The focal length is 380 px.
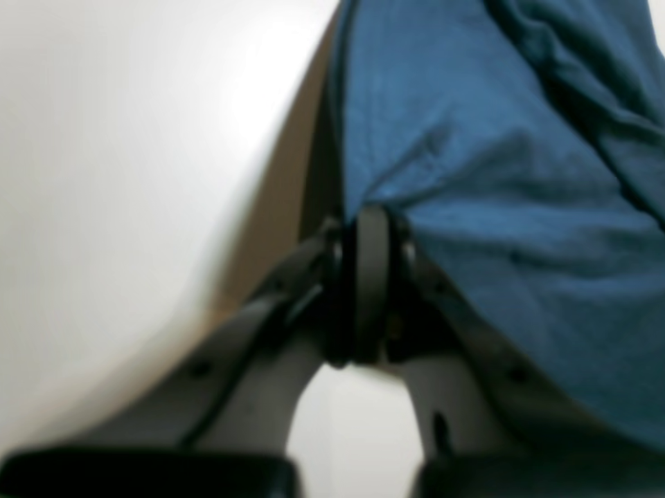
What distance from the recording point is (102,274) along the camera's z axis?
14.1 centimetres

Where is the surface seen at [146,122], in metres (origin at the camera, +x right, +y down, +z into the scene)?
(-0.070, -0.048, 0.148)

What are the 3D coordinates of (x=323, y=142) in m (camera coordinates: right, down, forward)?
(-0.004, -0.049, 0.173)

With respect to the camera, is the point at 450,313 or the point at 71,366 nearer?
the point at 450,313

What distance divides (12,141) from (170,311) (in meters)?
0.08

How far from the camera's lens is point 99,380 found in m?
0.14

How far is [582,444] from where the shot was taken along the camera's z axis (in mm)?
49

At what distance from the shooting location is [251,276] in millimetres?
160

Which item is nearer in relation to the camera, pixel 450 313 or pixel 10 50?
pixel 450 313

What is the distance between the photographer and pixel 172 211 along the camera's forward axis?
0.15 meters

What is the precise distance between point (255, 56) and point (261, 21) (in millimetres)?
16

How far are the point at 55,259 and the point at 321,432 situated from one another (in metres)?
0.12

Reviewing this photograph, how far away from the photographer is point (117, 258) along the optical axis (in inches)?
5.63

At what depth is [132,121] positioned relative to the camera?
14.6 centimetres

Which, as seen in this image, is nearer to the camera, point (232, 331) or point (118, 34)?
point (232, 331)

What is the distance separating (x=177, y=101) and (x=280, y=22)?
59 millimetres

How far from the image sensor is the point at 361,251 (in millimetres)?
102
